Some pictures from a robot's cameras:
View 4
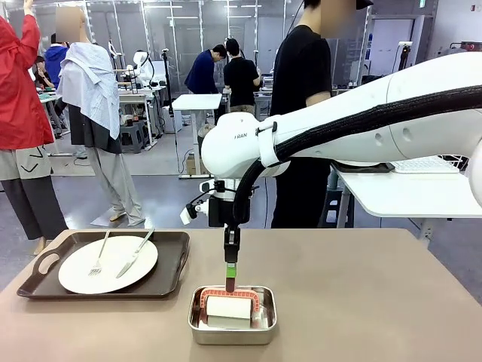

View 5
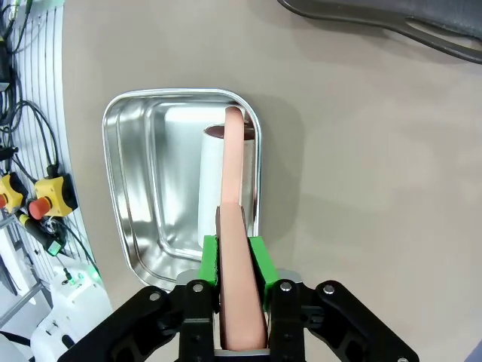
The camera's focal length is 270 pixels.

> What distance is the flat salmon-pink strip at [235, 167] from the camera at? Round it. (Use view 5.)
~16 centimetres.
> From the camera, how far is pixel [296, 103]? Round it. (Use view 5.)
~21 centimetres.
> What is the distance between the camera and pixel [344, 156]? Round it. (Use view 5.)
~22 centimetres.
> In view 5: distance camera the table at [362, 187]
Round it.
~22 centimetres.
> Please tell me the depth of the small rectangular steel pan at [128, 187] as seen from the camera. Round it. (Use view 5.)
~24 centimetres.
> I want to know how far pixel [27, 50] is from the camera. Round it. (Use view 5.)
~42 centimetres.
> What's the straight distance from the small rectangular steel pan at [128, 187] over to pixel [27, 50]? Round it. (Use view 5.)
~52 centimetres.
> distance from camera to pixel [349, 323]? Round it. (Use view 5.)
~9 centimetres.
